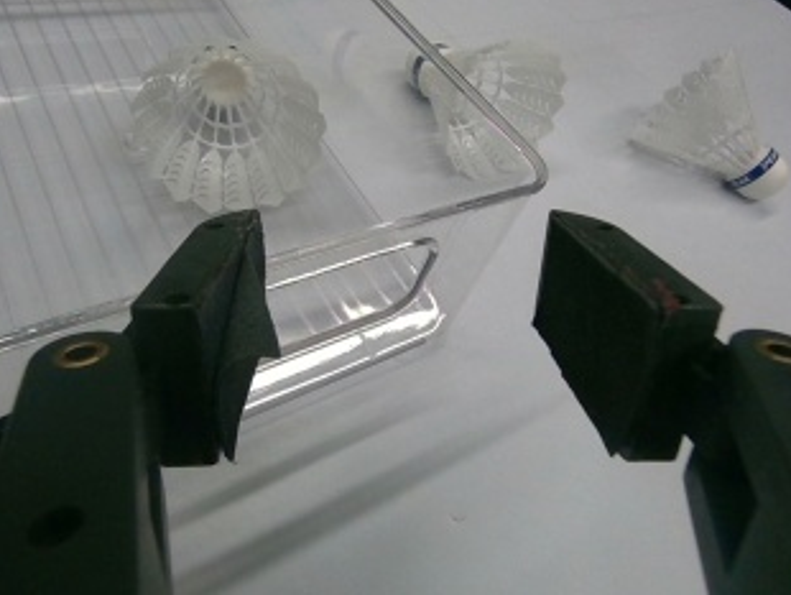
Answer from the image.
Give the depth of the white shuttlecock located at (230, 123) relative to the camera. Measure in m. 0.226
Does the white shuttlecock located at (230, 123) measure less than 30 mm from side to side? no
